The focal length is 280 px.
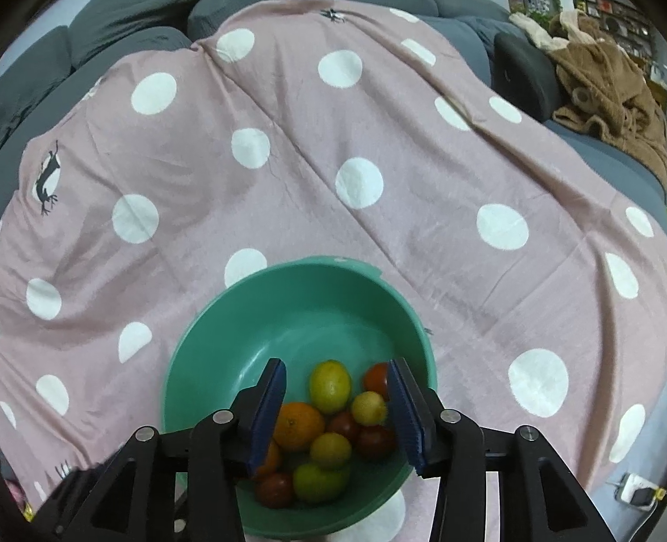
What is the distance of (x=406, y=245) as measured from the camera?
319 mm

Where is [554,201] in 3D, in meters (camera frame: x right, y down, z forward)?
(0.281, -0.096, 0.262)

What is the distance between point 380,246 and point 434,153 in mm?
143

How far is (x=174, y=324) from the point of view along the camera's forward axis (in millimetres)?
323

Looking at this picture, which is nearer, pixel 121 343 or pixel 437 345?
pixel 437 345

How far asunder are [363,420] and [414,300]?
0.145 meters

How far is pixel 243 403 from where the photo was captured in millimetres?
82

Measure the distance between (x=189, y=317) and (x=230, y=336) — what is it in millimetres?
137

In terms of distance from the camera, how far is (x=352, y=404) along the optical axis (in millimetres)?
182

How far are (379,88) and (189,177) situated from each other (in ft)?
0.933

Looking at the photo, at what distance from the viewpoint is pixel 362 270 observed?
19.6cm

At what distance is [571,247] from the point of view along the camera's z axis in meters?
0.230

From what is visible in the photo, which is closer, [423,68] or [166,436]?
[166,436]

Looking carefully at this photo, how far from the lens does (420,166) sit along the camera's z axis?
0.321 metres

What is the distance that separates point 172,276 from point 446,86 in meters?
0.475

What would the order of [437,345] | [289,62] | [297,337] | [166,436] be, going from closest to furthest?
[166,436]
[437,345]
[297,337]
[289,62]

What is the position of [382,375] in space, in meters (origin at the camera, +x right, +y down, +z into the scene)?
(0.036, 0.077, 0.191)

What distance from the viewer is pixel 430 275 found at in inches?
11.38

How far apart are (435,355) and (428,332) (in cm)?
2.6

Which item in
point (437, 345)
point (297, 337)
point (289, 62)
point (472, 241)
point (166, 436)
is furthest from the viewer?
point (289, 62)

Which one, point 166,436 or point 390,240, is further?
point 390,240

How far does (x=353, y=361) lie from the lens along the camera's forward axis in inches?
9.03

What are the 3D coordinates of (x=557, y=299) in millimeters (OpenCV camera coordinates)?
(228, 24, 211)
